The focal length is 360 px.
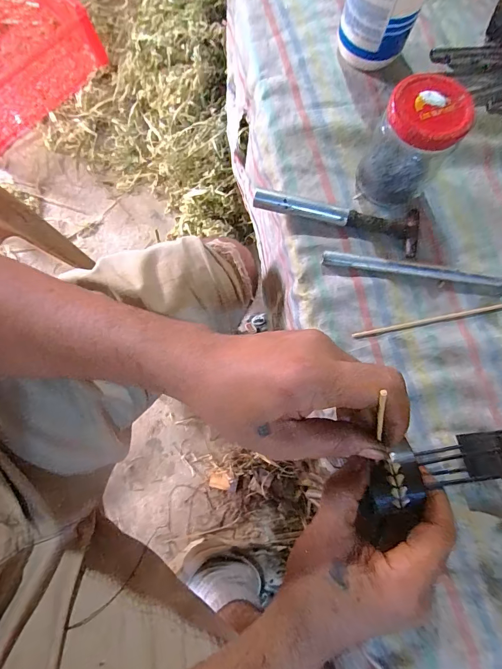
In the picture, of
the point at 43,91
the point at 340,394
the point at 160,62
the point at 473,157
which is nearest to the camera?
the point at 340,394

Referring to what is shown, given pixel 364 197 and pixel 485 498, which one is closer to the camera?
pixel 485 498

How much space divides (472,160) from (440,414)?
25.8 centimetres

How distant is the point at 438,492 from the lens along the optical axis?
229 mm

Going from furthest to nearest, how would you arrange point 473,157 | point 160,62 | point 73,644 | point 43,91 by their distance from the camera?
1. point 43,91
2. point 160,62
3. point 473,157
4. point 73,644

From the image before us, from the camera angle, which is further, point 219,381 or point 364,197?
point 364,197

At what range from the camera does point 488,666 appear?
10.41 inches

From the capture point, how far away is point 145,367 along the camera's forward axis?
219mm

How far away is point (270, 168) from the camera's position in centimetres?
37.5

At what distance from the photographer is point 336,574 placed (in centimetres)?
21.7

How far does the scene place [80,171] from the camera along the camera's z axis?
0.976 m

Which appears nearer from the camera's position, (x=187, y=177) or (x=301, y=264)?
(x=301, y=264)

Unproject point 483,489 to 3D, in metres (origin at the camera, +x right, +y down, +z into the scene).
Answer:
(0.193, 0.129, 0.297)

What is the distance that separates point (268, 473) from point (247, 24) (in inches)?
29.57

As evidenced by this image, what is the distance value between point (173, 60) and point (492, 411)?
98.3 centimetres

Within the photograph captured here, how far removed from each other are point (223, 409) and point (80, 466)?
9.94 inches

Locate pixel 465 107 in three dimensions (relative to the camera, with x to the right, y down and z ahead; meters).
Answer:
(0.162, -0.171, 0.269)

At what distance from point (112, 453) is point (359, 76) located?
487mm

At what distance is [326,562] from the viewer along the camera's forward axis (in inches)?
8.71

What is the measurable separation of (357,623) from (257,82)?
1.581ft

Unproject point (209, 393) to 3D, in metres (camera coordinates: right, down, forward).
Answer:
(-0.024, 0.033, 0.203)

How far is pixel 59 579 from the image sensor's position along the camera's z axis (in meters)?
0.316

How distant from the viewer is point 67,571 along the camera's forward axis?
1.052ft
